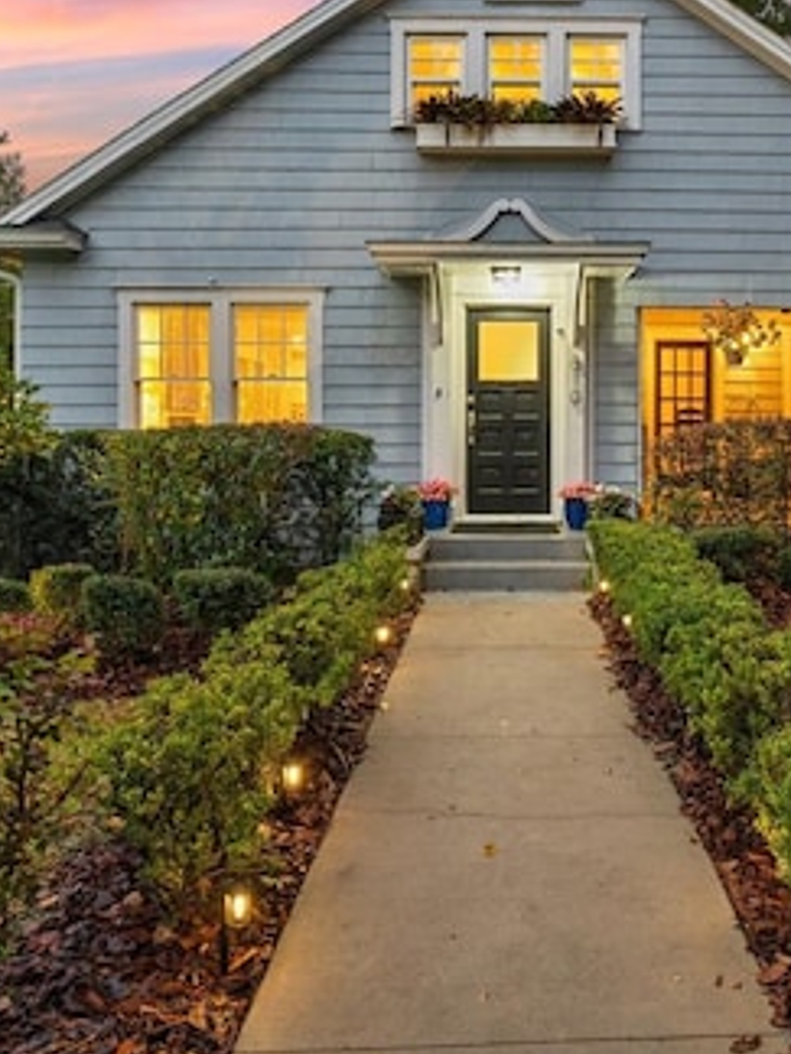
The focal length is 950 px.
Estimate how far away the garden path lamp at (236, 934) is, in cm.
279.3
